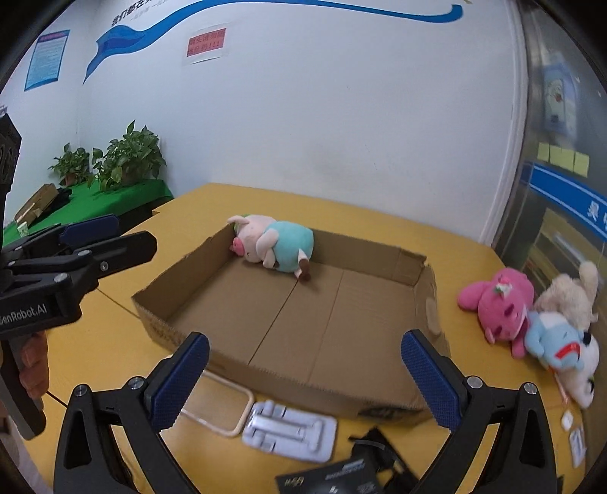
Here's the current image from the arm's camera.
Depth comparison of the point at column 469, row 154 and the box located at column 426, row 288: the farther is the point at column 469, row 154.
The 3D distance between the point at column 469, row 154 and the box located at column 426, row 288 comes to 663 millimetres.
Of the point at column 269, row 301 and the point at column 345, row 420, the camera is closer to the point at column 345, row 420.
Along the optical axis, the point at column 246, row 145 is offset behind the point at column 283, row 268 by 442 millimetres.
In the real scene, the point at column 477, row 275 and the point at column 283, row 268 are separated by 589 millimetres, point to point.
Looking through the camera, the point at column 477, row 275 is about 579 millimetres away.
